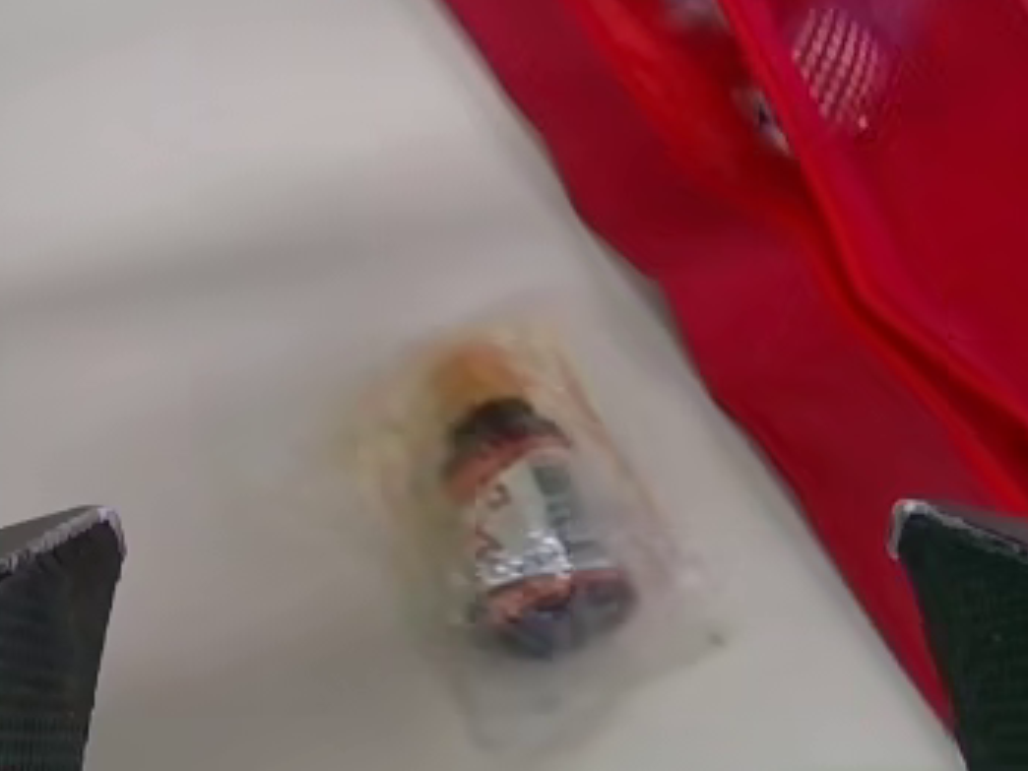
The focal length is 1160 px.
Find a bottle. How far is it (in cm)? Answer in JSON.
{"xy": [547, 586], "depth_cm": 20.4}
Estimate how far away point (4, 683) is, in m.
0.07
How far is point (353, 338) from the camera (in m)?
0.25
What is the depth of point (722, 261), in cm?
26.4
